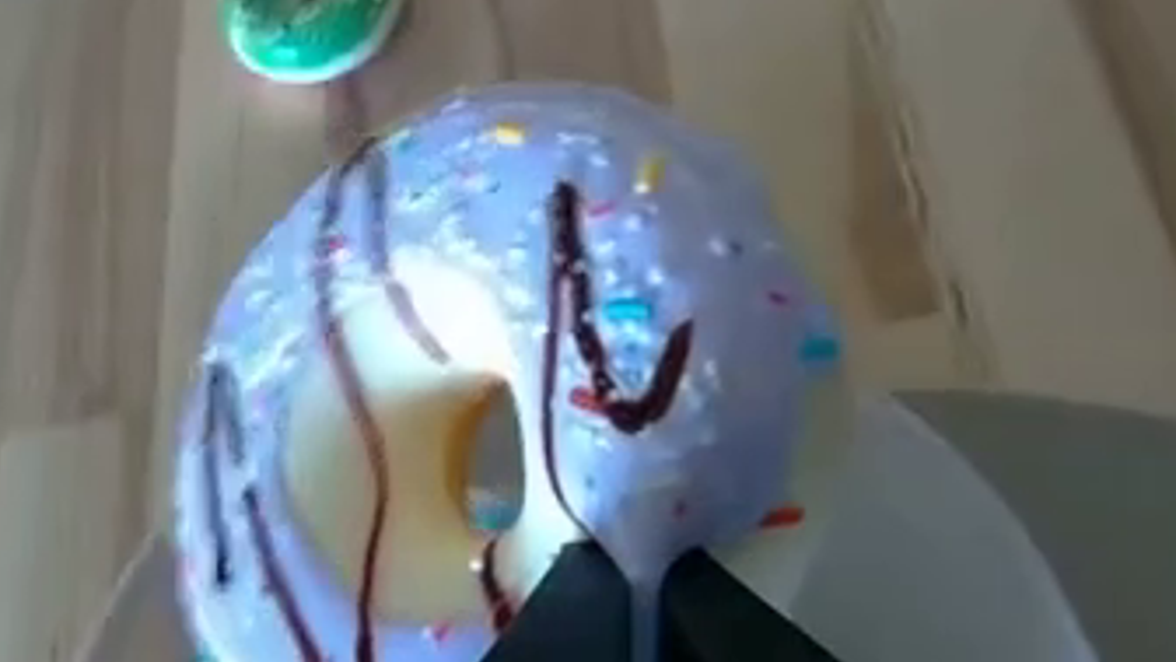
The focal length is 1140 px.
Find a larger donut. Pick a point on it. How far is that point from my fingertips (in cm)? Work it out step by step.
Where the fingertips would meet: pixel (666, 612), depth ≈ 11.0 cm
Larger donut: pixel (533, 250), depth ≈ 11.6 cm
Ahead = object depth - fingertip depth = 11.6 - 11.0 = 0.6 cm
Right of the fingertips ≈ -1.3 cm
Down from the fingertips ≈ -3.6 cm
Distance = sqrt(ahead^2 + right^2 + down^2) = sqrt(0.6^2 + (-1.3)^2 + (-3.6)^2) = 3.9 cm
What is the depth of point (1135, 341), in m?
0.208
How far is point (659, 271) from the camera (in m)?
0.111
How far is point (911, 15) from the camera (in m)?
0.254
